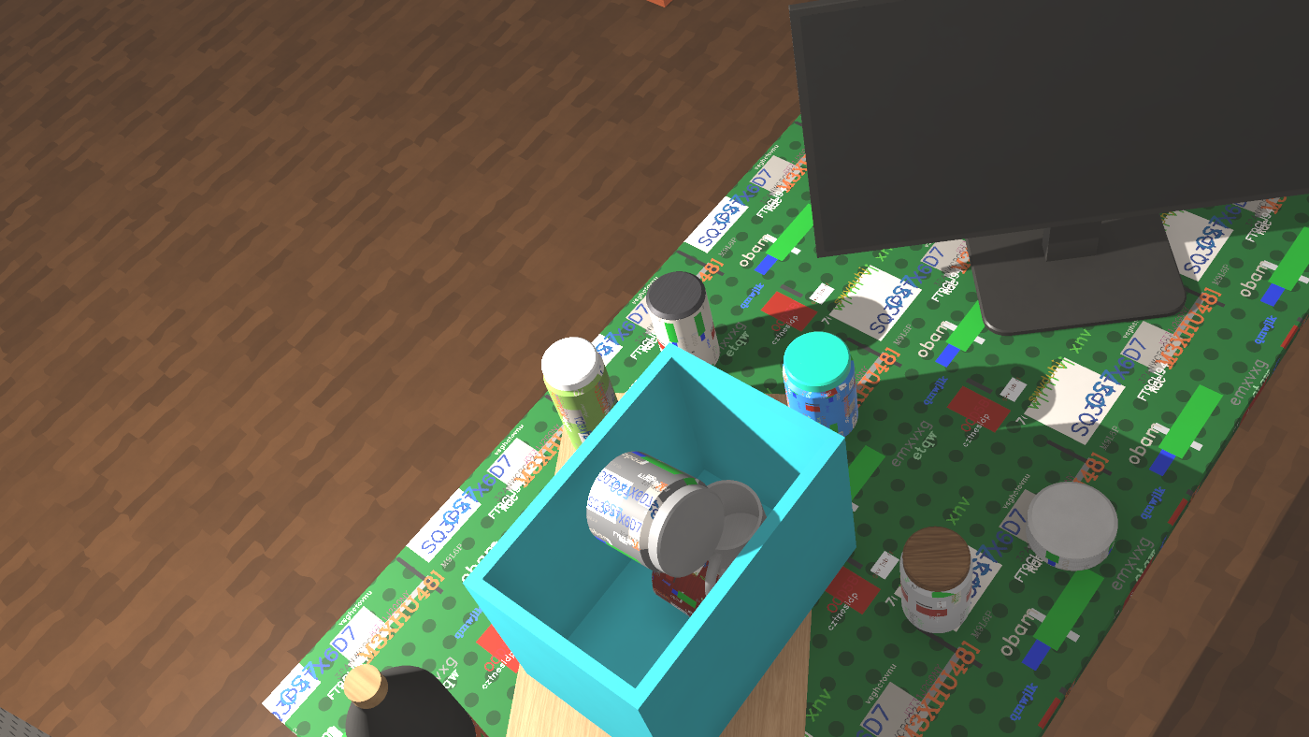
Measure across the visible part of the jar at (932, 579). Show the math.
True size ≈ 6.4 cm
Edges: (900, 579), (971, 579)
Size in the image = 971 - 900 = 71 px
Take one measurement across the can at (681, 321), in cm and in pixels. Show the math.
True size ≈ 6.3 cm
Edges: (654, 328), (710, 314)
Size in the image = √((710 - 654)² + (328 - 314)²) = 58 px
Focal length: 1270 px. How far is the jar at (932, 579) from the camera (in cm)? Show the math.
Depth = focal length · true size / size in the image = 1270 · 6.4 / 71 = 114.5 cm
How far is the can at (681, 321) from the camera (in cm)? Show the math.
Depth = focal length · true size / size in the image = 1270 · 6.3 / 58 = 137.9 cm
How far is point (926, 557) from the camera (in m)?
1.165
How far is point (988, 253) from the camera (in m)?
1.469
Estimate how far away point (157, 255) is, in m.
3.073
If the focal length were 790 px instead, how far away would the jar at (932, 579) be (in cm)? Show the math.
Depth = focal length · true size / size in the image = 790 · 6.4 / 71 = 71.2 cm
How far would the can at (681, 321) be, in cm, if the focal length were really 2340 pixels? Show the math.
Depth = focal length · true size / size in the image = 2340 · 6.3 / 58 = 254.2 cm
